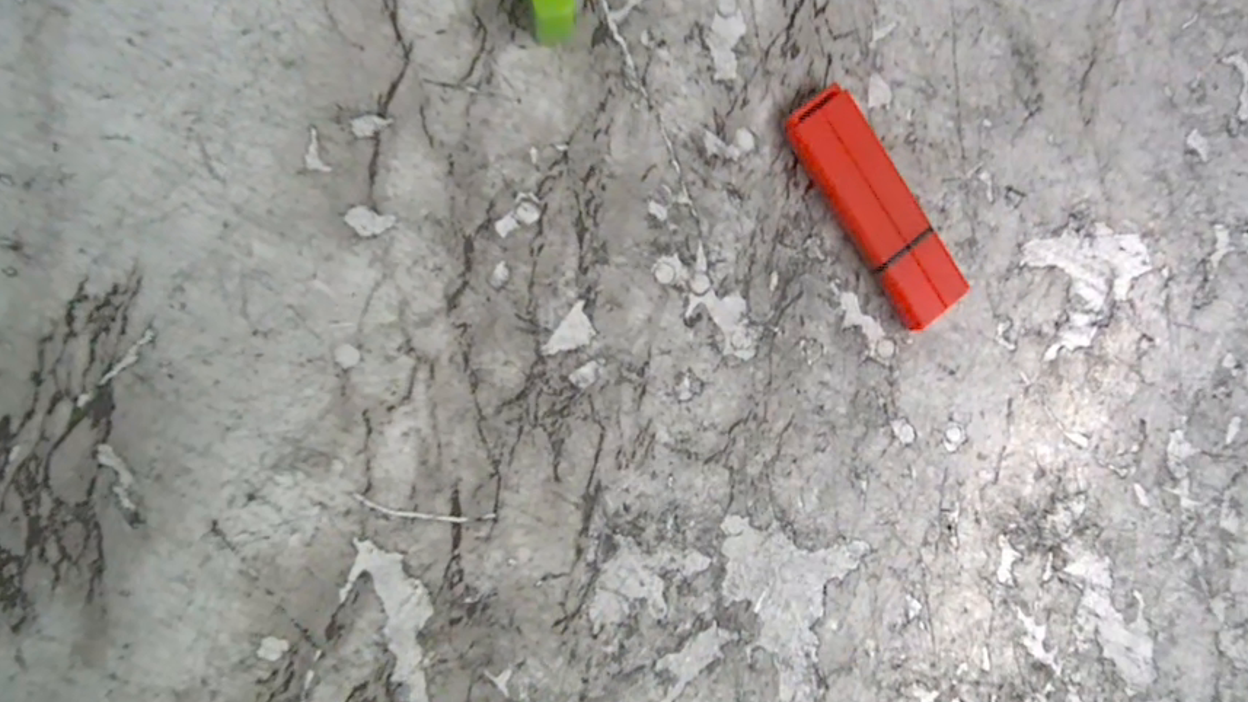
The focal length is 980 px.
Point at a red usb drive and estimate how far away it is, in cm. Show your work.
Pixel: (835, 142)
Edge pixels: (811, 102), (941, 313)
Span in the image = √((941 - 811)² + (313 - 102)²) = 248 px
True span ≈ 5.4 cm
Distance = focal length × true span / span in the image = 980 × 5.4 / 248 = 21.3 cm
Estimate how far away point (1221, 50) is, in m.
0.254
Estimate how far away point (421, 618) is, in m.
0.209
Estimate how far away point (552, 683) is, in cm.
21.6
